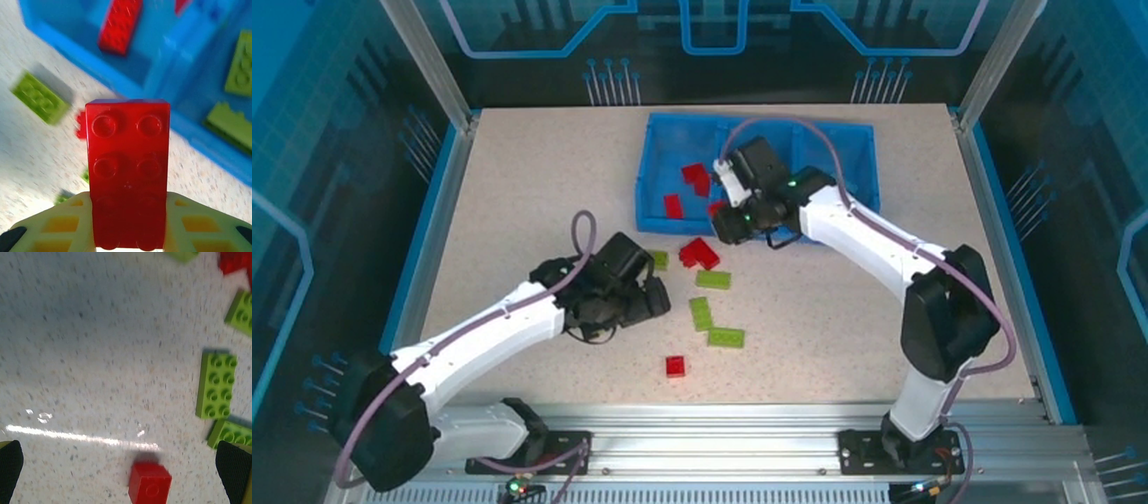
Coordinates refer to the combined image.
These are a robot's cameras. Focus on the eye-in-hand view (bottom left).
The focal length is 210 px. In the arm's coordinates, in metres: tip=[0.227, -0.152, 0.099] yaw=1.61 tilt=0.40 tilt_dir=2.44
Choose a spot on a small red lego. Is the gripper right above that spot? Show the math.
Small red lego: pixel (150, 483)
Where the gripper would land: (91, 399)
Offset right in the image ≈ 0.047 m
Offset up in the image ≈ -0.075 m
Image right, in the arm's axes = (cos(yaw), sin(yaw)) = (cos(1.61), sin(1.61)) = (-0.039, 0.999)
Image up, in the arm's axes = (-sin(yaw), cos(yaw)) = (-0.999, -0.039)
Move = offset right · image right + offset up · image up = 0.047 · (-0.039, 0.999) + (-0.075) · (-0.999, -0.039) = (0.073, 0.050) m
Goal = tip + move = (0.227, -0.152) + (0.073, 0.050) = (0.300, -0.102) m
Distance to move = √(0.073² + 0.050²) = 0.088 m
Lined up (within 0.02 m)? 0.088 ≥ 0.02, so no
